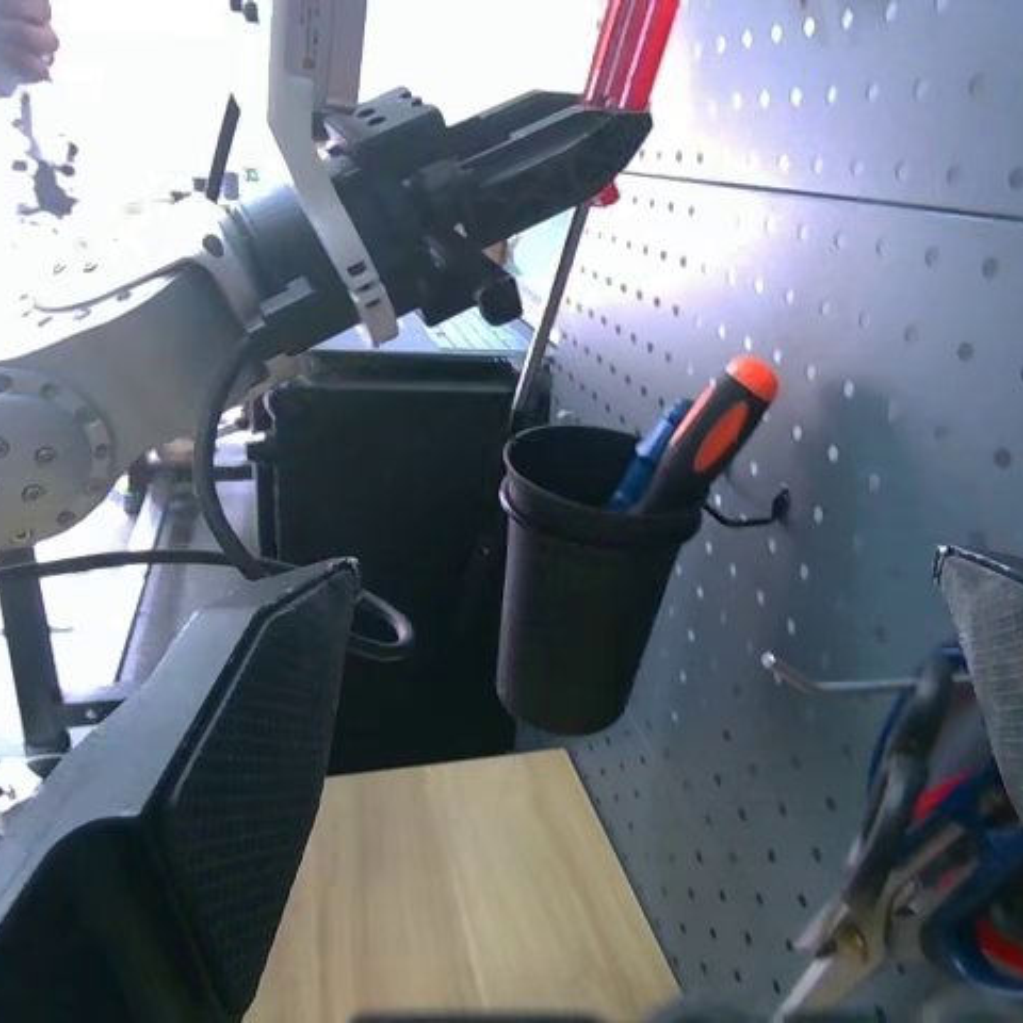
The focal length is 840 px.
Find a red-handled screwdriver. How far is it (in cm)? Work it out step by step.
Pixel: (715, 431)
Edge pixels: (658, 511), (762, 362)
Apparent size = sqrt((762 - 658)^2 + (511 - 362)^2) = 182 px
Actual size: about 6.8 cm
Depth = focal length * actual size / apparent size = 840 * 6.8 / 182 = 31.4 cm
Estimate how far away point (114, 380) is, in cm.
22.5
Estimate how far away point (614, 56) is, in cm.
26.1
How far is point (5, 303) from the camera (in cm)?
23.1
